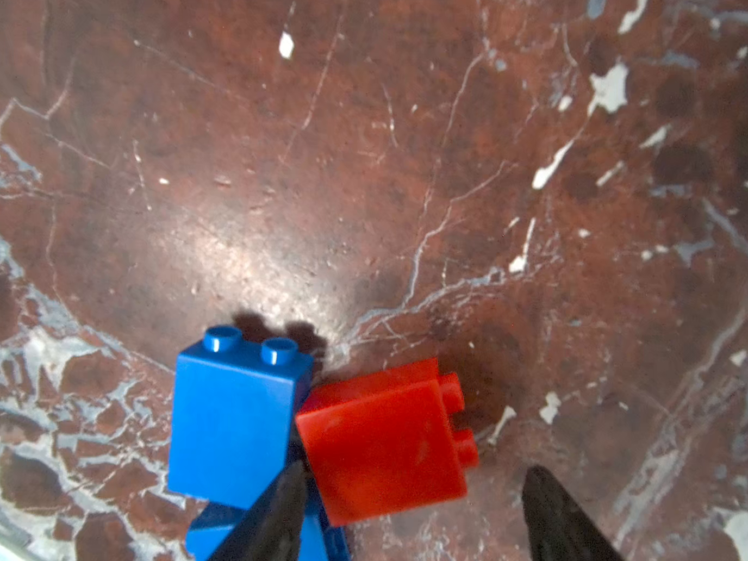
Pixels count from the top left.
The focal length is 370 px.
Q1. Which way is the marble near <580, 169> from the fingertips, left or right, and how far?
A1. 0.043 meters to the right.

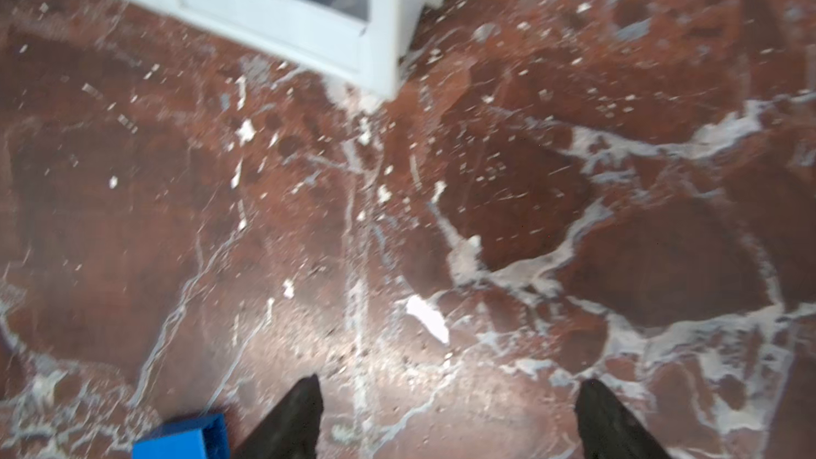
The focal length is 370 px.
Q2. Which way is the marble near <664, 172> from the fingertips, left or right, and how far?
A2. 0.102 meters to the right.

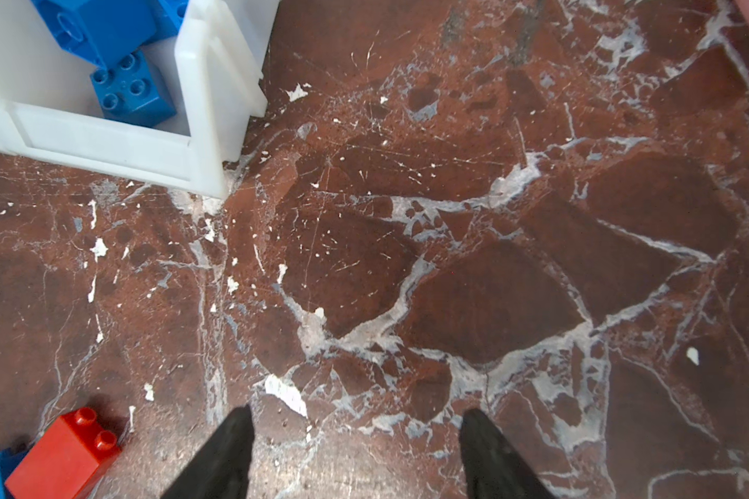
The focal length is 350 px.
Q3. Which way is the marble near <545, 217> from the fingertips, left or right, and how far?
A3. 0.102 meters to the right.

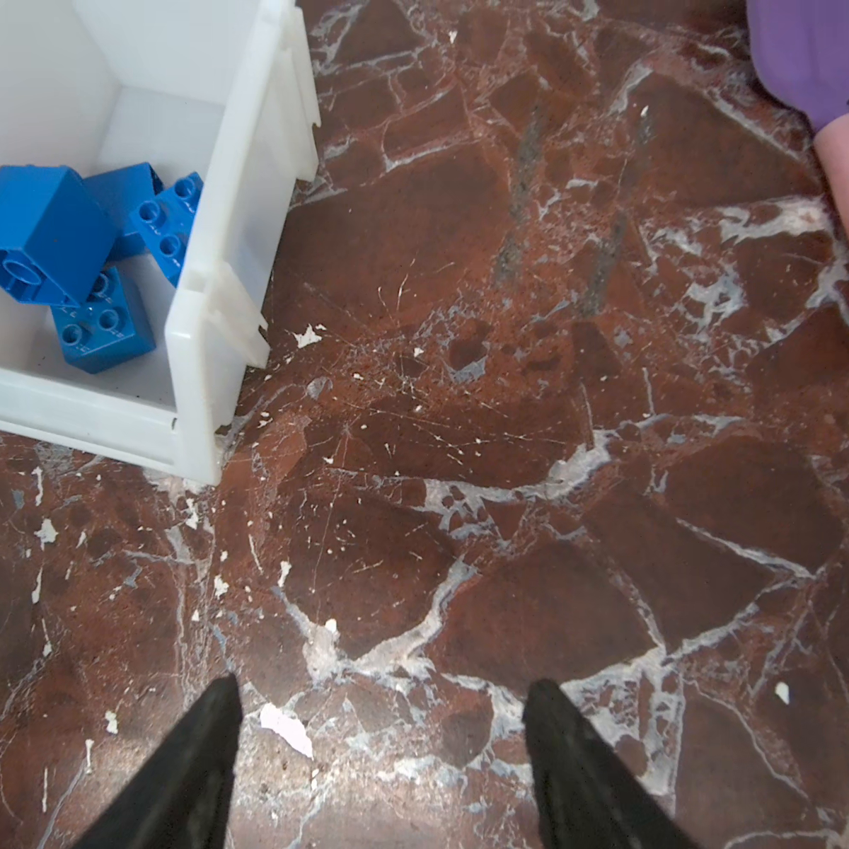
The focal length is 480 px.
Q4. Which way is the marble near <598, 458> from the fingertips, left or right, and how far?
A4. 0.096 meters to the right.

